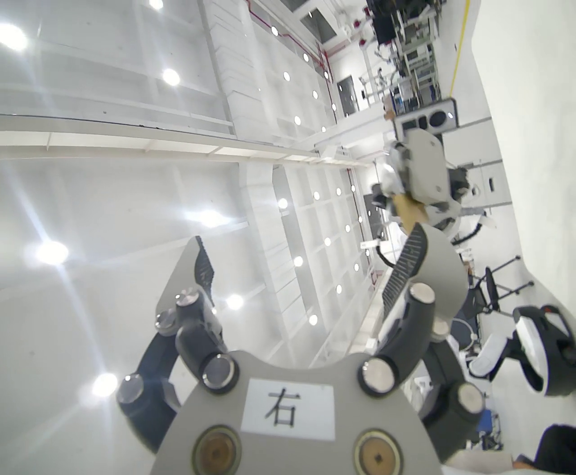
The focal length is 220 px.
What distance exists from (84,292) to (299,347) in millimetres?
4055

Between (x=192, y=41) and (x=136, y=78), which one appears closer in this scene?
(x=136, y=78)

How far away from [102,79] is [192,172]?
2.074 meters

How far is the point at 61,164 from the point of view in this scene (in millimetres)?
2850

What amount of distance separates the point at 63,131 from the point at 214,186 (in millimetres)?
2239

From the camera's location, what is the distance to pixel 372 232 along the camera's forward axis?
21.486ft

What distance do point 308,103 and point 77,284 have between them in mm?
6394

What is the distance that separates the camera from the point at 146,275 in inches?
132.17

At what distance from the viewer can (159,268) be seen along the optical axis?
11.440 ft

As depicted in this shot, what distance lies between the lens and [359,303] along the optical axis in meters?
6.308

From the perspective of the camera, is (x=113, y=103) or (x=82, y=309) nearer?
(x=82, y=309)

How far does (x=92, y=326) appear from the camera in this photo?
2837 millimetres

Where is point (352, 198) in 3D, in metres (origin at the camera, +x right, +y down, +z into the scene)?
(2.081, -0.774, 6.799)

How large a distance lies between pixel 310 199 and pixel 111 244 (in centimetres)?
425.7

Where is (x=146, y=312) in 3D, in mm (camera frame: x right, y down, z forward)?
(-2233, 1450, 3292)

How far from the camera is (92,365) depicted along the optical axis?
2.734m

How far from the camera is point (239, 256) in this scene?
4.079 meters

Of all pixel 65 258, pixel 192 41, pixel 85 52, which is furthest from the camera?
pixel 192 41

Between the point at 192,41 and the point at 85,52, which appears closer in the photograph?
the point at 85,52

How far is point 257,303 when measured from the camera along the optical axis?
415.3cm

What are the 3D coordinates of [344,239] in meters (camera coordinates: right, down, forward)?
(1.748, 0.491, 6.451)

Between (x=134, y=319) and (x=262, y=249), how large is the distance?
239.9 centimetres

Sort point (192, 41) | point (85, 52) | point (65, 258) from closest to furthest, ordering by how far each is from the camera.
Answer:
point (65, 258) < point (85, 52) < point (192, 41)
